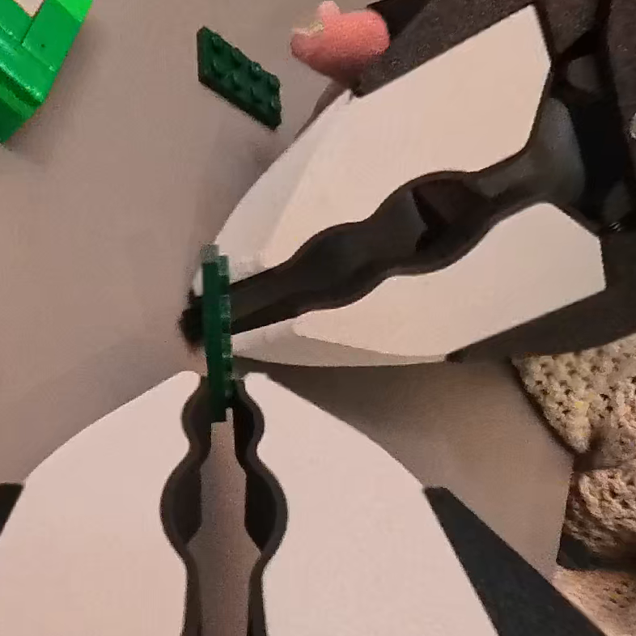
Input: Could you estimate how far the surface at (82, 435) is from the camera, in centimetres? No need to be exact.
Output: It's about 10 cm away.
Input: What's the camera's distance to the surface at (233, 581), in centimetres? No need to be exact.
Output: 15 cm.
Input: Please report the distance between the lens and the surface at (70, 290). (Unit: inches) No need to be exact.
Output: Approximately 5 in.
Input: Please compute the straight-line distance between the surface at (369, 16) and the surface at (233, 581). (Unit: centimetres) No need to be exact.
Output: It's about 14 cm.
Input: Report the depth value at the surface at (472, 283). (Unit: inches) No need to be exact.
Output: It's about 6 in away.
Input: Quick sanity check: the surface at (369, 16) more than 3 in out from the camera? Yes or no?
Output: yes
